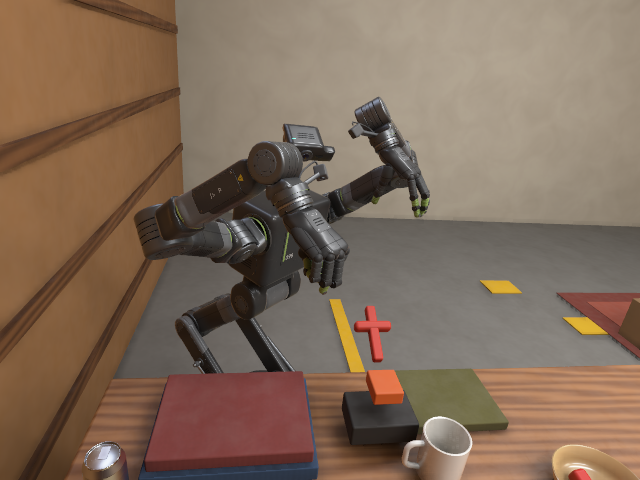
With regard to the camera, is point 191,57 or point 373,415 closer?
point 373,415

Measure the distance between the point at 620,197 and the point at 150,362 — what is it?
18.141 ft

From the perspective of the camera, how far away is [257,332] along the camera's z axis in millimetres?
1745

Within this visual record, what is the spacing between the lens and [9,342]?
1158mm

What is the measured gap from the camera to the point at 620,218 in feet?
17.01

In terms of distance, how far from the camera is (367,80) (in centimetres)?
412.2

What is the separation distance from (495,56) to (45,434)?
4.64 m

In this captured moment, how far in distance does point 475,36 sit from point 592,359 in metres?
3.16

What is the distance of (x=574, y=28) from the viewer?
4.19 m

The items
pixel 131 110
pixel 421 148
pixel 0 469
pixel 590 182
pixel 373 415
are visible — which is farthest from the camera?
pixel 590 182

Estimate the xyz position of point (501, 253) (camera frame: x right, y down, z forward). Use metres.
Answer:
(1.783, 0.133, 4.058)

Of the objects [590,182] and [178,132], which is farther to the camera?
[590,182]

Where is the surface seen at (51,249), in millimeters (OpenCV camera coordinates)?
(-927, 33, 1426)

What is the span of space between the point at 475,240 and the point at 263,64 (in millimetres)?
2770

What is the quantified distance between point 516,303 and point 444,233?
1.41 meters

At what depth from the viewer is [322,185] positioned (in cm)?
449.0

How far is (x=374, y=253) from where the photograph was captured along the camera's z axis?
3.80m

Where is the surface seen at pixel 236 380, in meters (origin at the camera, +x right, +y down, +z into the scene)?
(-0.185, 0.311, 0.916)

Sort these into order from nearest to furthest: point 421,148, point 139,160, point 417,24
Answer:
point 139,160, point 417,24, point 421,148

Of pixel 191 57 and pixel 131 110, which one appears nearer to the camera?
pixel 131 110

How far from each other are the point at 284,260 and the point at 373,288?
2.01 m

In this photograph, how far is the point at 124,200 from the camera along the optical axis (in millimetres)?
2207

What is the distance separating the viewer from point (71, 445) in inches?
63.94
